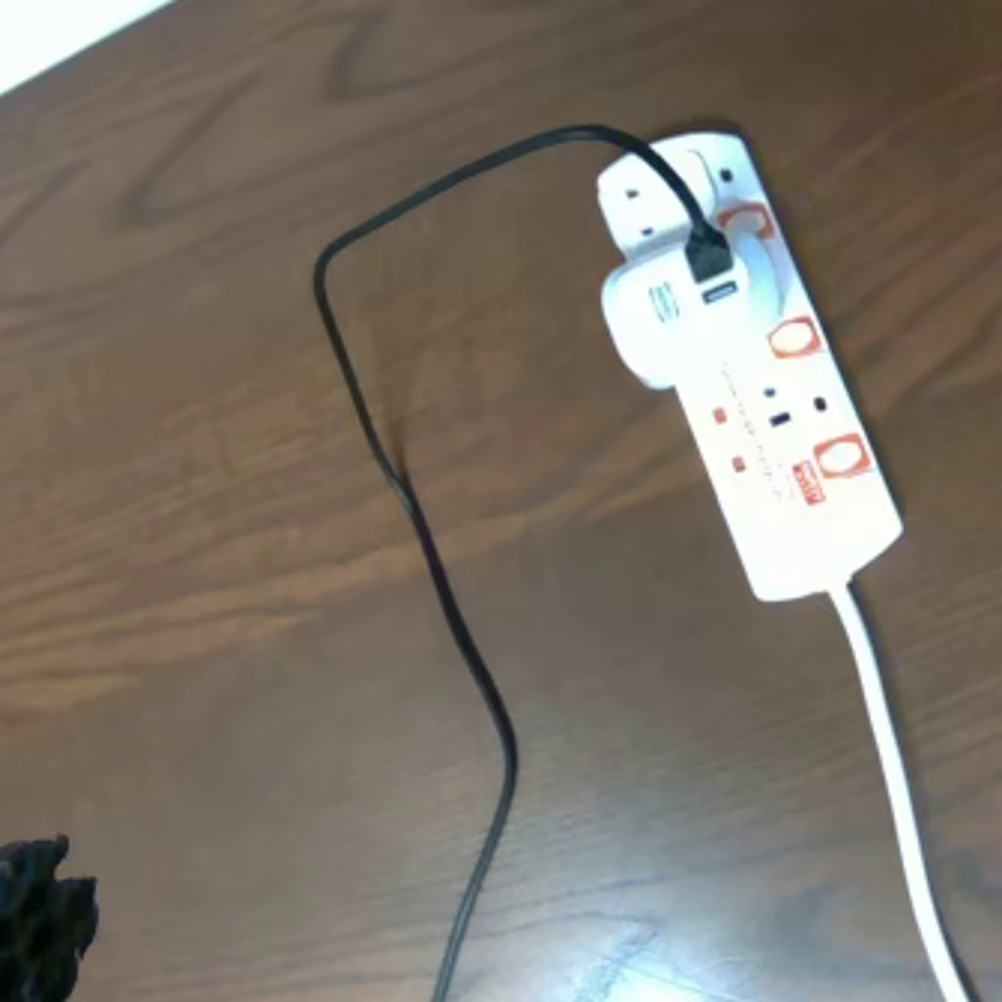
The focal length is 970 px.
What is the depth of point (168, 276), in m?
0.514
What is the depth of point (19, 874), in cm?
9.1
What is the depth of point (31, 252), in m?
0.539
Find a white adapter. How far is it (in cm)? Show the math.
Location: (719, 339)
Edges: (647, 166), (828, 587)
Apparent span = √((828 - 647)² + (587 - 166)²) = 458 px
True span ≈ 19.7 cm
Distance = focal length × true span / apparent span = 970 × 19.7 / 458 = 41.7 cm
